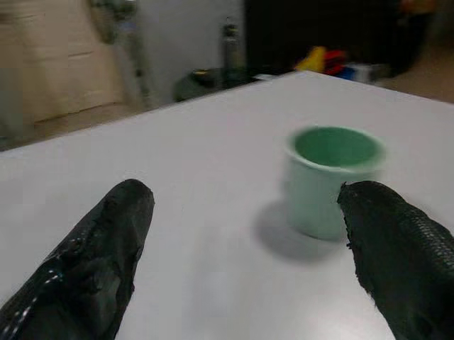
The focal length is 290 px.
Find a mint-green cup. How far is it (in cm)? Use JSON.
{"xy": [333, 176], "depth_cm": 23.5}
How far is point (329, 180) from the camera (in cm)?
23.9
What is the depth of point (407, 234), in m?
0.067
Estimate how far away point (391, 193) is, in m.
0.082
